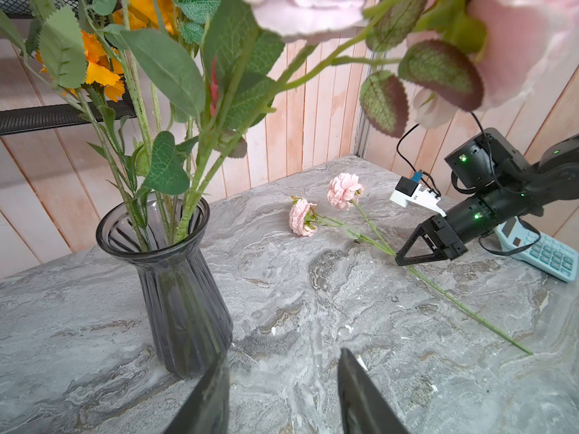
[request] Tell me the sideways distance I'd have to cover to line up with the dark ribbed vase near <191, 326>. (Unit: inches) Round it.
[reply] It's 4 in left.
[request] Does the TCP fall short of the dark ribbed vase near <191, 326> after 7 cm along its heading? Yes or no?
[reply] Yes
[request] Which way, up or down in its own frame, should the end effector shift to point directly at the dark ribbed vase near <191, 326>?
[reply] Move the gripper down.
